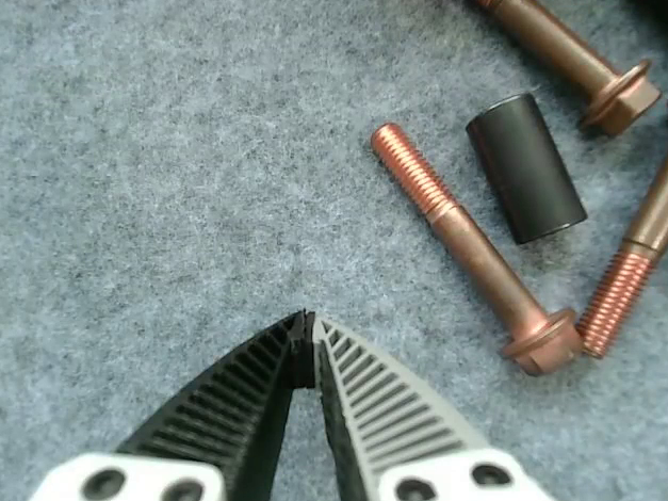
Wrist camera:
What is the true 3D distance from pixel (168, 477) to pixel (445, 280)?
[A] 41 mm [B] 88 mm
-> B
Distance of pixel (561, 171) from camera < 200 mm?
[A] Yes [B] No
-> A
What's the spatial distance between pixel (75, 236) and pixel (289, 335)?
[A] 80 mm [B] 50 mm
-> A
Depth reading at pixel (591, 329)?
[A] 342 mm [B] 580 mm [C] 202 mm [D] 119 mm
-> D
